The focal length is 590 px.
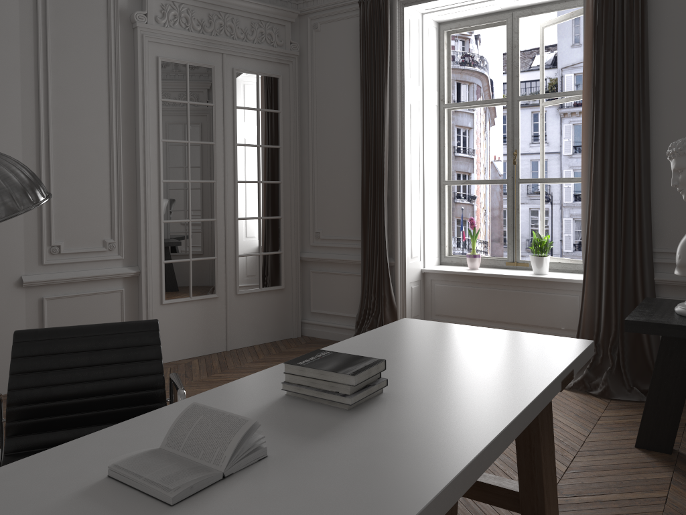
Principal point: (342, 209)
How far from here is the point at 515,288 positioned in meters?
5.02

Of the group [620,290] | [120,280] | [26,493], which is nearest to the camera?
[26,493]

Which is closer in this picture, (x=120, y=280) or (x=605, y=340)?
(x=605, y=340)

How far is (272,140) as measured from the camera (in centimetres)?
556

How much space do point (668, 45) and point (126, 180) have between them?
410 centimetres

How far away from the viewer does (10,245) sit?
4.18 metres

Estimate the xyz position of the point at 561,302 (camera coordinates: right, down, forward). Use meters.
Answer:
(1.77, 0.75, 4.81)

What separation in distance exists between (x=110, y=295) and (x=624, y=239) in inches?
151

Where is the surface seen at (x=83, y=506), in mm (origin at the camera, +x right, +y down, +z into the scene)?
(-521, 596, 1189)

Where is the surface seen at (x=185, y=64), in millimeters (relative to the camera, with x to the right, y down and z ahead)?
(-1325, -1219, 4994)

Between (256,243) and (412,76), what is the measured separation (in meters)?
2.07

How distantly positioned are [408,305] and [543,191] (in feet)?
5.64

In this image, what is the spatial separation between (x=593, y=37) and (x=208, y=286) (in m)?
3.62

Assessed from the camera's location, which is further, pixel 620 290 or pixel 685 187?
pixel 620 290

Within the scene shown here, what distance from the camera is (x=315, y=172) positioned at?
573 cm

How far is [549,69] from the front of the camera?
25.9 feet

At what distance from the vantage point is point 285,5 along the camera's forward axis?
18.7 ft

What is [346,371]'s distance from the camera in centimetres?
173

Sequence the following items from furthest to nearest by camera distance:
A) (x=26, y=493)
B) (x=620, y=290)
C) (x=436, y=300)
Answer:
1. (x=436, y=300)
2. (x=620, y=290)
3. (x=26, y=493)

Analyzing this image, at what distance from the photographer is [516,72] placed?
5272 millimetres

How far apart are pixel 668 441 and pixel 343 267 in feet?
10.1

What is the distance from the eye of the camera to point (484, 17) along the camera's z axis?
5445 mm

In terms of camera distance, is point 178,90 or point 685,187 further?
point 178,90
